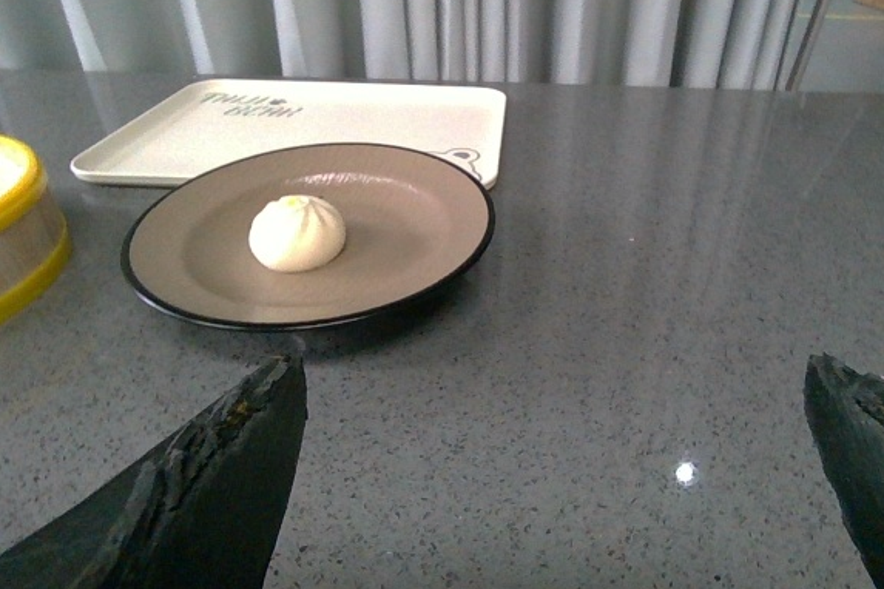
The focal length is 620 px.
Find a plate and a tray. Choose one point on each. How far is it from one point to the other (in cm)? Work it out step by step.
Plate: pixel (418, 215), depth: about 41.3 cm
Tray: pixel (219, 122), depth: about 58.5 cm
Gap in the image plane: about 23.2 cm
Depth gap = 58.5 - 41.3 = 17.2 cm
Distance = sqrt(gap in the image plane^2 + depth gap^2) = sqrt(23.2^2 + 17.2^2) = 28.9 cm
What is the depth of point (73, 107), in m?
0.631
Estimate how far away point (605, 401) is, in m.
0.293
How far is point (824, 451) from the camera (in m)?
0.094
